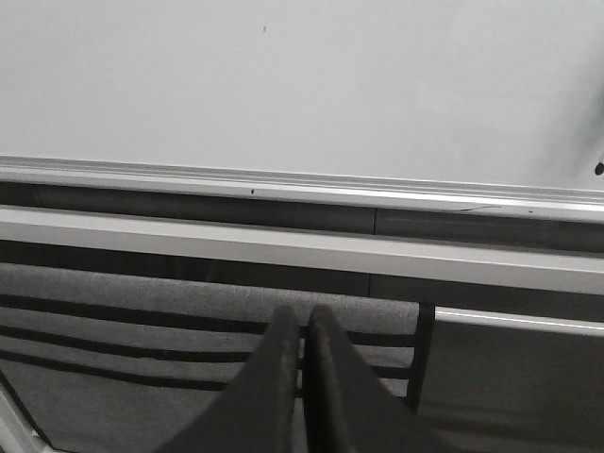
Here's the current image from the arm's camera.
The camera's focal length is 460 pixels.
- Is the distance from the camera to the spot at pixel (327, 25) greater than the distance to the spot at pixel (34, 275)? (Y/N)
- N
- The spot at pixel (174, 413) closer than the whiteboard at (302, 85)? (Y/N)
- N
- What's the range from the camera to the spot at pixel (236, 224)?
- Depth: 30.6 cm.
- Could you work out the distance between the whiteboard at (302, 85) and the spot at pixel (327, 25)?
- It's about 3.2 cm.
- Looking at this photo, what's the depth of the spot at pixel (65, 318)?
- Roughly 36.6 cm.
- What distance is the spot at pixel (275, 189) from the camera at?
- Somewhere near 26.9 cm.
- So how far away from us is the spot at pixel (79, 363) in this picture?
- The camera is 39.4 cm from the spot at pixel (79, 363).
